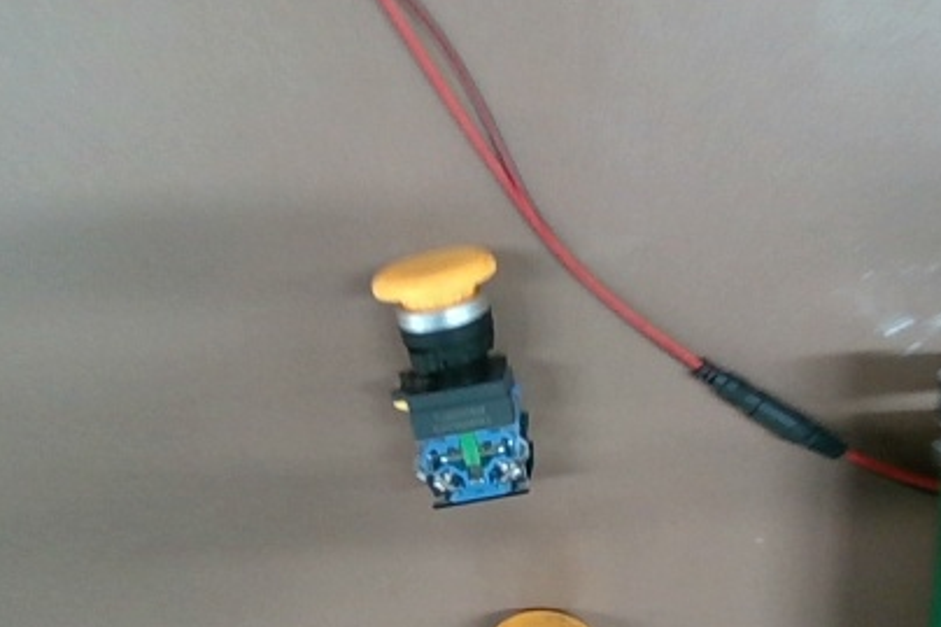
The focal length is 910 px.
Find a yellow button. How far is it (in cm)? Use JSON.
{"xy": [439, 278], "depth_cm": 27.2}
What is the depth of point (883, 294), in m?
0.304
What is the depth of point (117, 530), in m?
0.322
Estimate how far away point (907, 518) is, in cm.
32.6
